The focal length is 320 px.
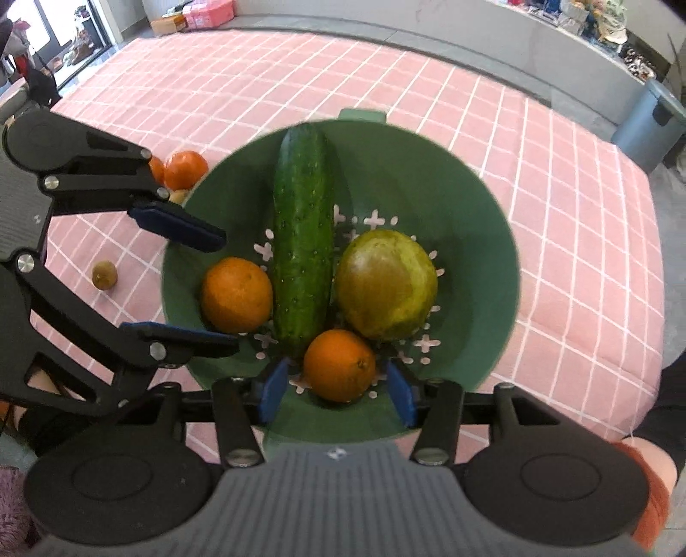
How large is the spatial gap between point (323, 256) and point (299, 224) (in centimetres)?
2.3

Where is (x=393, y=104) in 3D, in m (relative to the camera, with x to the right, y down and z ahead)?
(0.063, -0.208, 0.318)

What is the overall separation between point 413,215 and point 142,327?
0.621 ft

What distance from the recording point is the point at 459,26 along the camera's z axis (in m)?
1.012

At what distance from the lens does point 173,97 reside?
0.354m

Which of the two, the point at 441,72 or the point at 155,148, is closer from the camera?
the point at 155,148

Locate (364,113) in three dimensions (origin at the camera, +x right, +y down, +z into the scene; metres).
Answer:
(0.018, -0.119, 0.195)

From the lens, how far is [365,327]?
179mm

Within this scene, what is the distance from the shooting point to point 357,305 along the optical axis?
17.5 cm

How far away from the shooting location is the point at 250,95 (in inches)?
13.25

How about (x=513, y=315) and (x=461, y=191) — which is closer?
(x=513, y=315)

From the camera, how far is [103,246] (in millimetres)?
260

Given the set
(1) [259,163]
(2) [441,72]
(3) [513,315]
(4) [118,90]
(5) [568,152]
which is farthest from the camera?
(4) [118,90]

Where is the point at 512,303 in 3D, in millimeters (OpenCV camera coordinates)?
(87, 7, 145)

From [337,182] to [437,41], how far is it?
1.493 meters

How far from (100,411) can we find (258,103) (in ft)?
1.189

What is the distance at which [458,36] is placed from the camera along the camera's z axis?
41.96 inches

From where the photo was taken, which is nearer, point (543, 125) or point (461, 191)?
point (461, 191)

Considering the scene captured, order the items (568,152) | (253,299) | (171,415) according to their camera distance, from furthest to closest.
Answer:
(568,152), (253,299), (171,415)

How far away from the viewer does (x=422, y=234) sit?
0.750 ft

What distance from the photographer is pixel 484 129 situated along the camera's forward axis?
0.993ft

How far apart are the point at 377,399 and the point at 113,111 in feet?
1.803

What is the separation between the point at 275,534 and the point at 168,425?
49 mm
